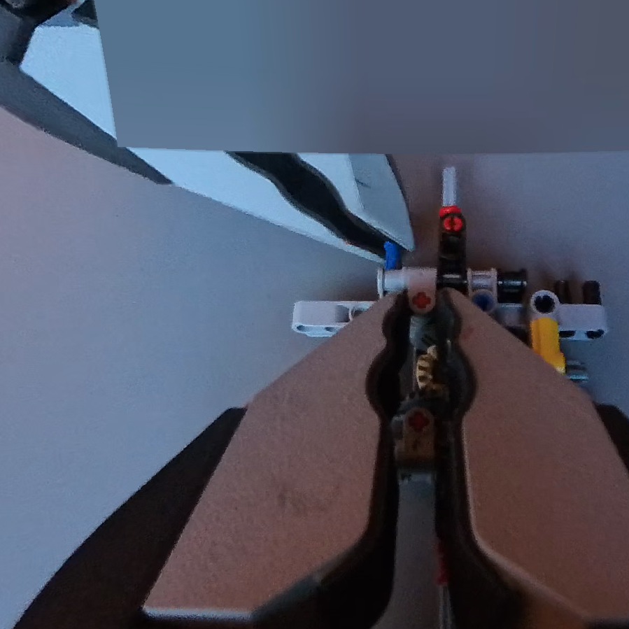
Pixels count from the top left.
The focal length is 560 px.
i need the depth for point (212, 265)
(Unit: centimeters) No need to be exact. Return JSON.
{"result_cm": 19}

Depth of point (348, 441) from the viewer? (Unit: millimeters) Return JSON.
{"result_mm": 87}

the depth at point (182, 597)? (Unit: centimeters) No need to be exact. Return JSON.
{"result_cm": 7}

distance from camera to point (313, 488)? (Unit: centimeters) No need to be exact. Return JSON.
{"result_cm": 8}

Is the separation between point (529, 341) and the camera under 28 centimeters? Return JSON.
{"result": true}

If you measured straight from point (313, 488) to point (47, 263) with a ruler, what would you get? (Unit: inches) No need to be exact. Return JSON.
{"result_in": 6}

